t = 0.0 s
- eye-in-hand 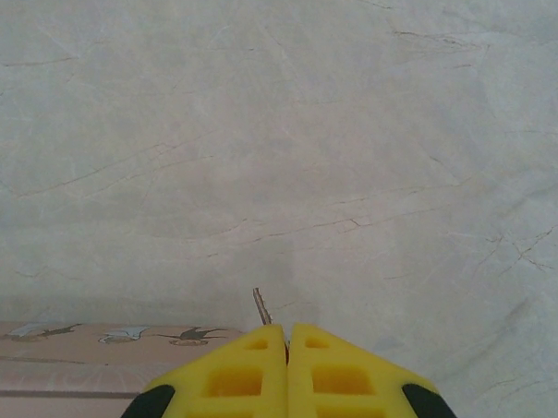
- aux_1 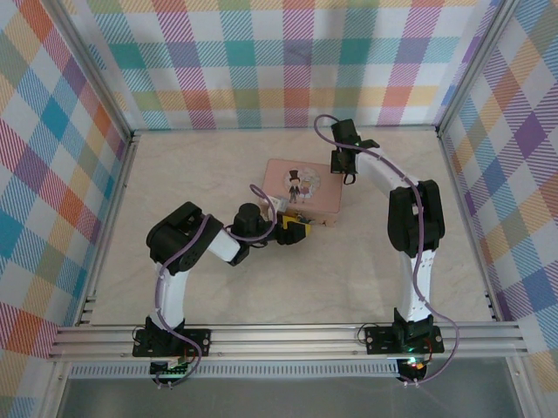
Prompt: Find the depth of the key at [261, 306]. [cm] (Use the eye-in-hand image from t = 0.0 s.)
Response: Around 17.5 centimeters

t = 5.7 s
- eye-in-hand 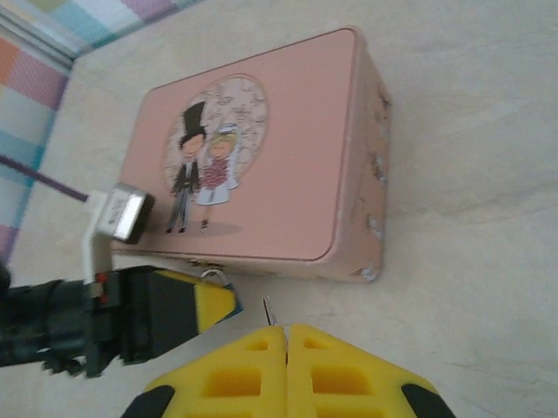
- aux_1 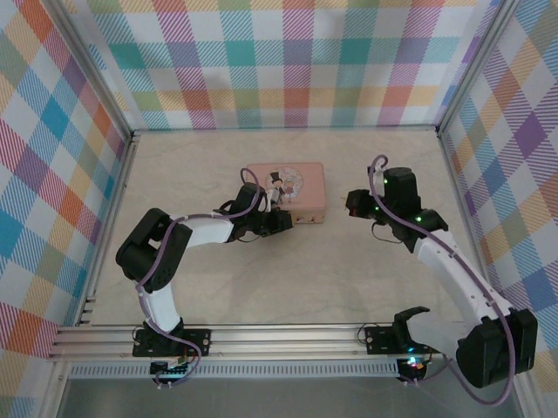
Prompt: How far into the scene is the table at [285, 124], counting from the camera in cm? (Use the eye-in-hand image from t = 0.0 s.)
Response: Around 18.8 centimeters

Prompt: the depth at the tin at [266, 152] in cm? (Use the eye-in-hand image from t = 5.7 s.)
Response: Around 26.2 centimeters

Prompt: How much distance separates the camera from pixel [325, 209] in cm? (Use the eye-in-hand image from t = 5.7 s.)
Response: Around 22.6 centimeters

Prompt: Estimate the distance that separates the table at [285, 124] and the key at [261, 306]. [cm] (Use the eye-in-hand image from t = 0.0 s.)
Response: Around 9.2 centimeters

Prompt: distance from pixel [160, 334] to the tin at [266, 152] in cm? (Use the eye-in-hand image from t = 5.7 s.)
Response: Around 14.9 centimeters

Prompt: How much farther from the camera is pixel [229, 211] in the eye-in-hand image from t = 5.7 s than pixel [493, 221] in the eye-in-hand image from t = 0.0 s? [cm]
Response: 7.9 centimeters

